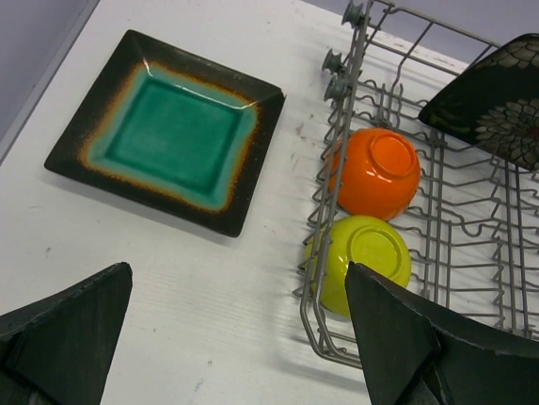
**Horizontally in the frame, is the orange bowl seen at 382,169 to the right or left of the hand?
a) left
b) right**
b

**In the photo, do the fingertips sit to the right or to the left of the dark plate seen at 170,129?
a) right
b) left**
a

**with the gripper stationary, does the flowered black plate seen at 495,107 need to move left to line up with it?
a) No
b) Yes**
b

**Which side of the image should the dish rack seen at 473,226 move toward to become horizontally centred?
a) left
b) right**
a

